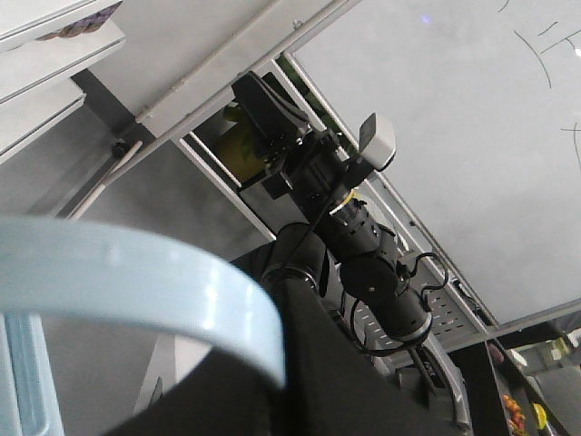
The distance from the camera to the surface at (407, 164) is 124 cm.
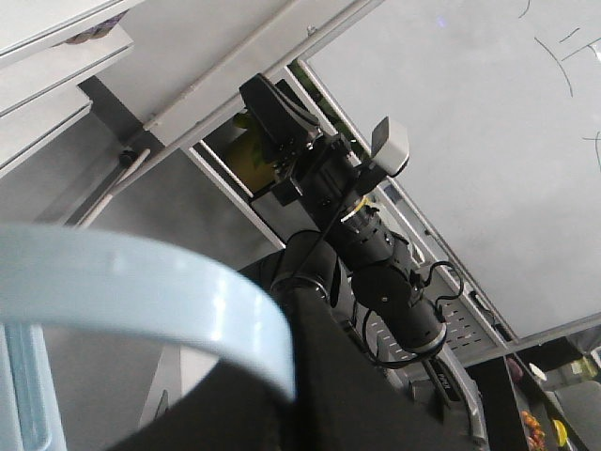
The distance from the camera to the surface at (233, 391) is 7 cm.
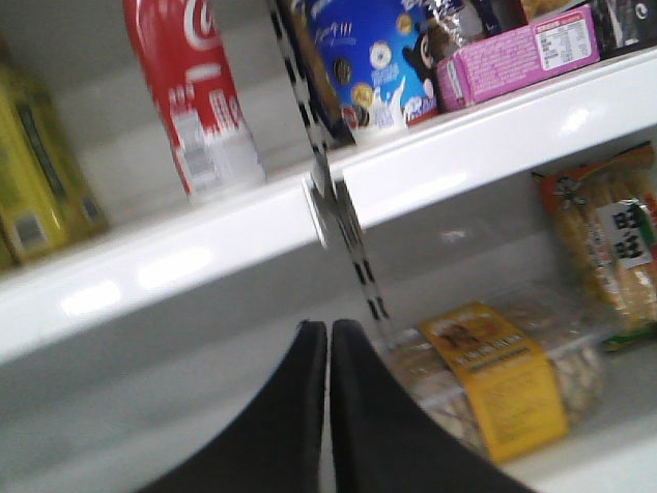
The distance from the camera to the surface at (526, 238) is 62 cm.
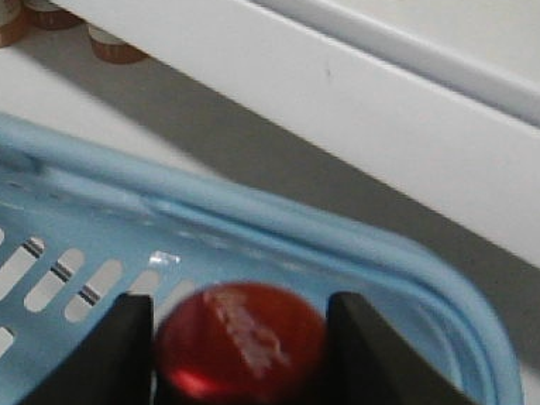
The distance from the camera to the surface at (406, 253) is 16 cm.
